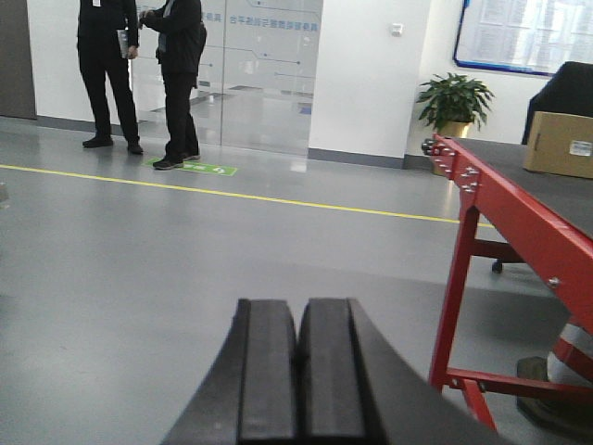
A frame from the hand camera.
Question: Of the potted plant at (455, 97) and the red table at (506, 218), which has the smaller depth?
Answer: red table

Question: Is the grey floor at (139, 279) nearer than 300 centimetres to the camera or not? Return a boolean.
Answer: true

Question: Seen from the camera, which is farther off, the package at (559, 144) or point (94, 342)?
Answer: point (94, 342)

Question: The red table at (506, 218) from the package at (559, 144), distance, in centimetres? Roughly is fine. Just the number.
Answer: 36

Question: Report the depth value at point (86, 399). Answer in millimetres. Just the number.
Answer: 1323

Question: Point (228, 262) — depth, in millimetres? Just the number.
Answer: 2205

